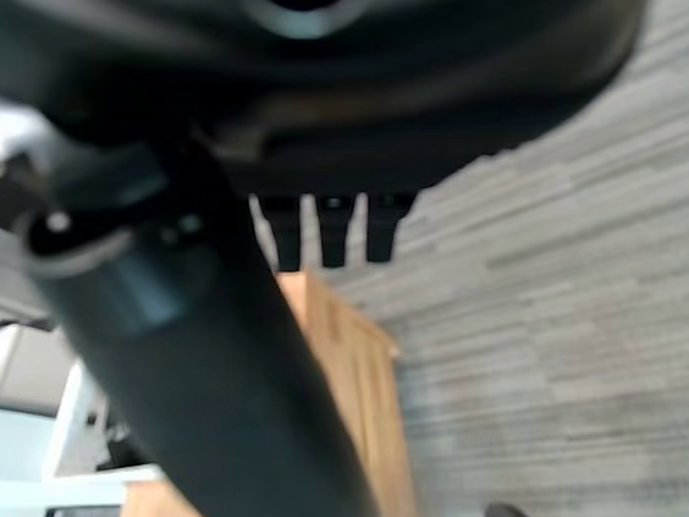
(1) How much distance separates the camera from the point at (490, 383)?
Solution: 0.774m
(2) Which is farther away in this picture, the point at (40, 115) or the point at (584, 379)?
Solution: the point at (584, 379)
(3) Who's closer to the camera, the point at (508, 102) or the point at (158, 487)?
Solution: the point at (508, 102)
